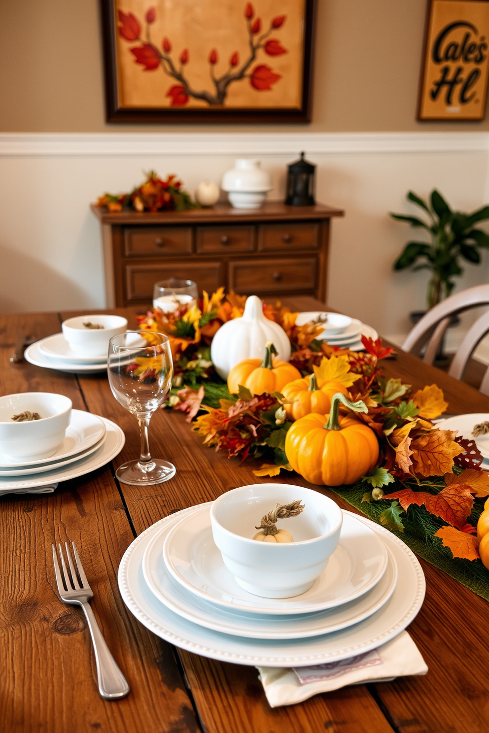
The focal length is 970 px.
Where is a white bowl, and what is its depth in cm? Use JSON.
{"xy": [275, 557], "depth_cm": 95.4}
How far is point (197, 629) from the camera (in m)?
0.960
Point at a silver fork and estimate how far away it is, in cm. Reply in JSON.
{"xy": [81, 596], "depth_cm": 104.1}
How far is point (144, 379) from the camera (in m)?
1.274
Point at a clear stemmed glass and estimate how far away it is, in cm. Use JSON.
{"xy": [141, 396], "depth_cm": 129.6}
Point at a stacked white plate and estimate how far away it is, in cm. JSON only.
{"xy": [260, 624], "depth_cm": 95.7}
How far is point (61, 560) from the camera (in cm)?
112.2
